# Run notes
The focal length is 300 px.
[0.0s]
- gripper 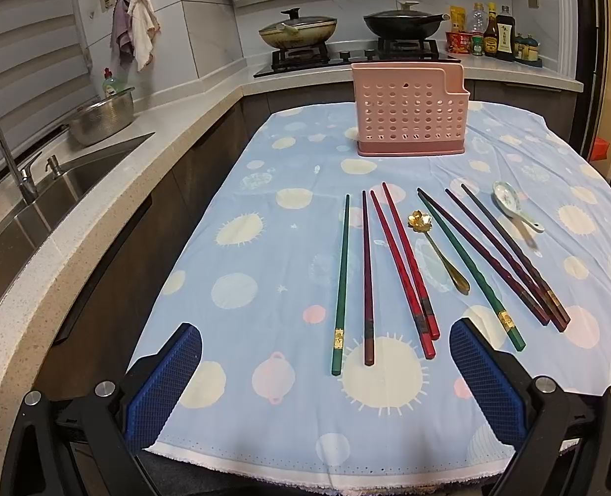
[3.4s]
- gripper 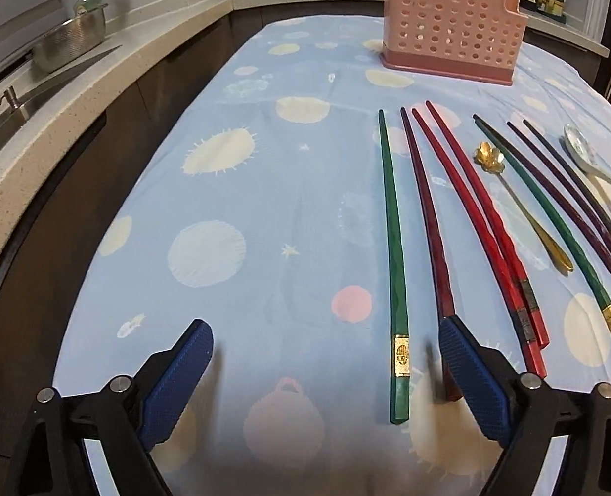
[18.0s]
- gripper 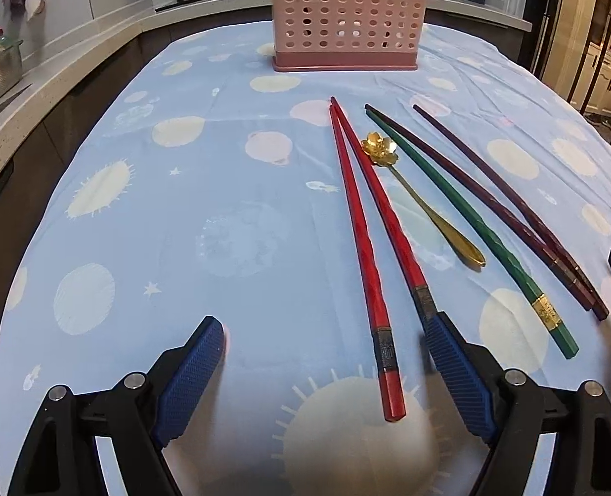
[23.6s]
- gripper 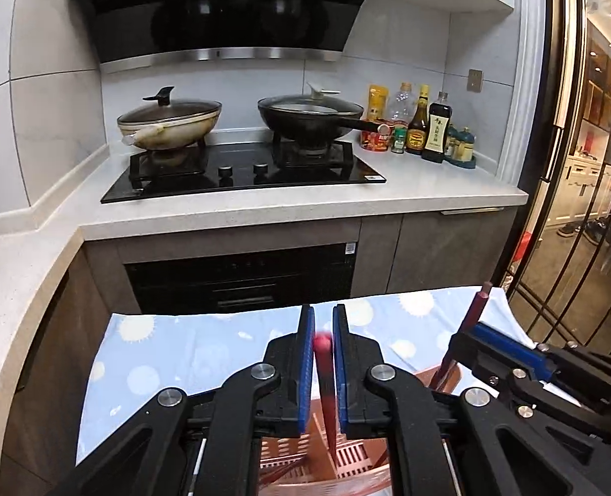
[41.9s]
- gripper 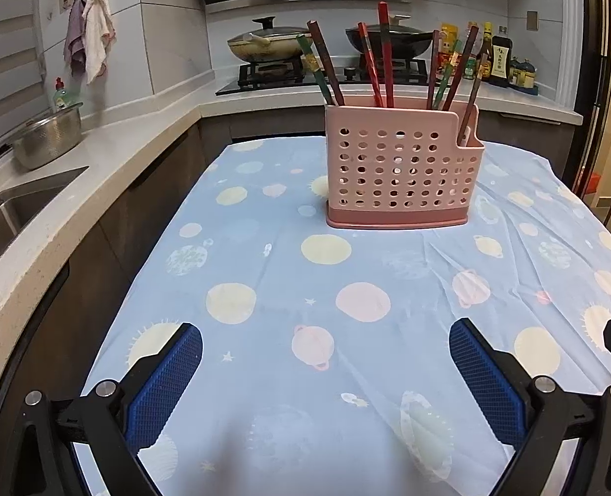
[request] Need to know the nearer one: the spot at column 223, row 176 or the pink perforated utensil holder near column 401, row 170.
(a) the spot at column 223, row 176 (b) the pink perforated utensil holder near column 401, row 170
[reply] (b)
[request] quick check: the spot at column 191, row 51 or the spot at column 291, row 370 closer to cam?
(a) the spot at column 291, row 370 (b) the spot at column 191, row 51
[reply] (a)
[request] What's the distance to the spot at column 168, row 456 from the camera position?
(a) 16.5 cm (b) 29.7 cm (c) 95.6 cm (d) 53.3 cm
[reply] (a)
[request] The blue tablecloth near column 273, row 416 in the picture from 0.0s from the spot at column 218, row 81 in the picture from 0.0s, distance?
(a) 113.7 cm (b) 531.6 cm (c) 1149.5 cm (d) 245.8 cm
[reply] (a)
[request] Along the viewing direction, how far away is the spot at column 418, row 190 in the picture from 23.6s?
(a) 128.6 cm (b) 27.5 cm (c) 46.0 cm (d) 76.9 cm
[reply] (d)
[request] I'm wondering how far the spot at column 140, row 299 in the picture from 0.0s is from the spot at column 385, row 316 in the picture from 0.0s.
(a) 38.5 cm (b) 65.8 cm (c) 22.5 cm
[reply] (a)
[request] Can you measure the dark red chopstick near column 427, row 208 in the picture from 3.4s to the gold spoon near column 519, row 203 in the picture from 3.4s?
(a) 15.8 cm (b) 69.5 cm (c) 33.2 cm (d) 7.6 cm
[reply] (d)
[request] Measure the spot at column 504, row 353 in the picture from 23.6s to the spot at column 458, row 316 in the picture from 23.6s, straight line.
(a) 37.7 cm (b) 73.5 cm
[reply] (a)
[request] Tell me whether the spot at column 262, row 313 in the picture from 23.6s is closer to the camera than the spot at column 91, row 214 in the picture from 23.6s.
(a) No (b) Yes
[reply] (b)
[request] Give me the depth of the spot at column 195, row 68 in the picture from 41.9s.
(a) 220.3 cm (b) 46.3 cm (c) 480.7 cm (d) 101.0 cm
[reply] (d)
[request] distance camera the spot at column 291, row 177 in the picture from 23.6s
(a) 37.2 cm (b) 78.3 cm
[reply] (b)
